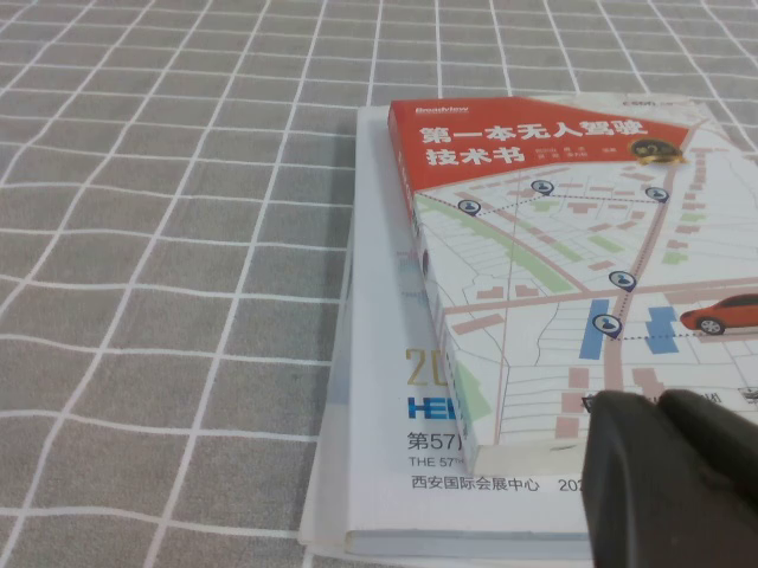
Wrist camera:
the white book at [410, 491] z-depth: 23.0 centimetres.
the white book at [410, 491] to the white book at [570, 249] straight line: 13.0 centimetres.
